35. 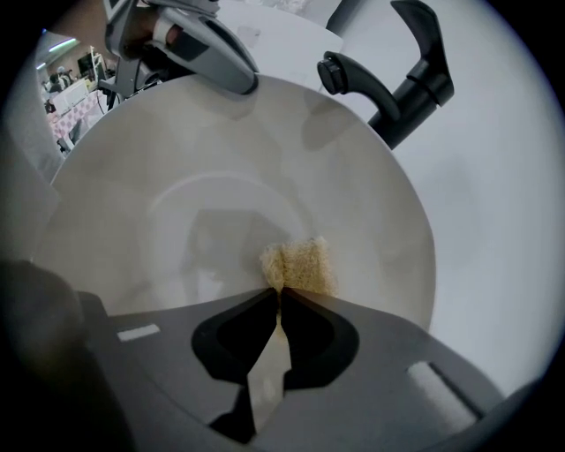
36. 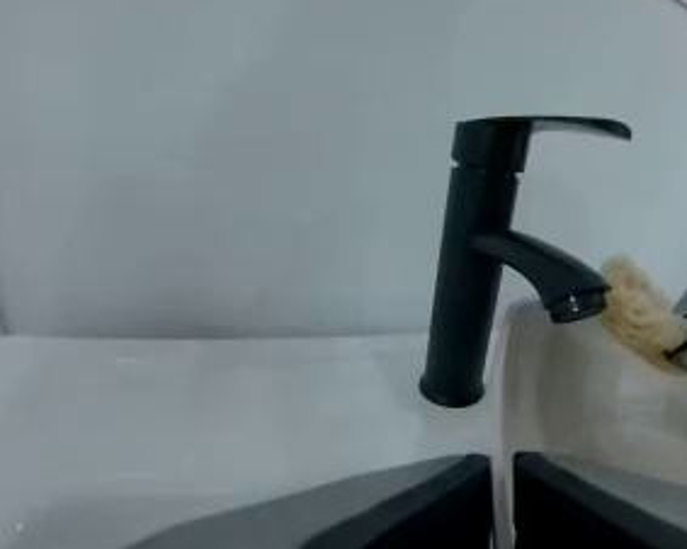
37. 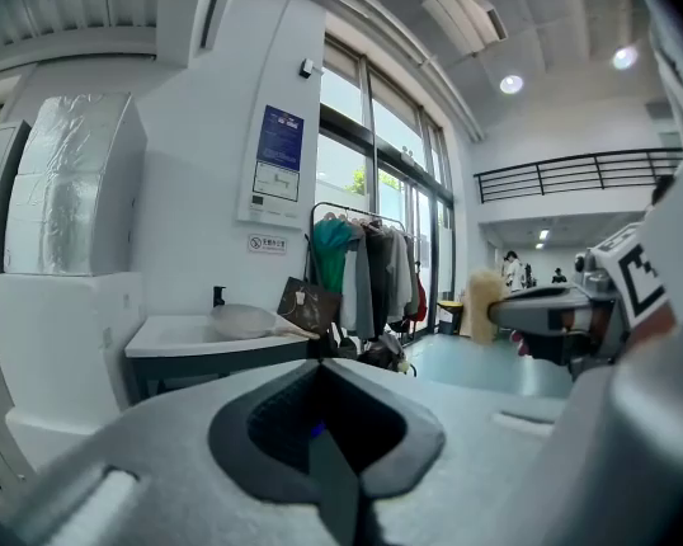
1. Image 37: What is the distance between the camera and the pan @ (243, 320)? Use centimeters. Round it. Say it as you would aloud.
Ninety centimetres.
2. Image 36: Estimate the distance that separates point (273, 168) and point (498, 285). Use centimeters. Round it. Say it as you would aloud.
Eighteen centimetres.
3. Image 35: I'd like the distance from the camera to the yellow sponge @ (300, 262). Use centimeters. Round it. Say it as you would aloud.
Twelve centimetres.
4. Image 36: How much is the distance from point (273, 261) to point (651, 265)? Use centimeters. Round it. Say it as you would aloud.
Thirty-nine centimetres.
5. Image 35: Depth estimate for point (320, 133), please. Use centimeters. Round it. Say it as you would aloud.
Ten centimetres.
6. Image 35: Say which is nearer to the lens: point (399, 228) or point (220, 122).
Point (399, 228).
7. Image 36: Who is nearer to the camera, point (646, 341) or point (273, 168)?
Point (646, 341).
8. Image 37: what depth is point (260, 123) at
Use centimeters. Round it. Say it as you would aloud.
Ninety-nine centimetres.
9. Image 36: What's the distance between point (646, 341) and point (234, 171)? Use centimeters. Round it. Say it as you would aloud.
Twenty-nine centimetres.
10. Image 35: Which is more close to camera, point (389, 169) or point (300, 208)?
Point (389, 169).
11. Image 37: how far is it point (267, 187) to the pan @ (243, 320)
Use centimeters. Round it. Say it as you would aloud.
Seventy-nine centimetres.
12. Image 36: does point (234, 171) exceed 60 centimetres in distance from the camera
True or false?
False.
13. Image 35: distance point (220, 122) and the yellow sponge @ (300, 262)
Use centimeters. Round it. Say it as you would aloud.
Sixteen centimetres.
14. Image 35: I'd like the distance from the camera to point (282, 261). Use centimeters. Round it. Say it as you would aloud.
Twelve centimetres.
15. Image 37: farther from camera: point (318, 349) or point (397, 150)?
Point (397, 150).
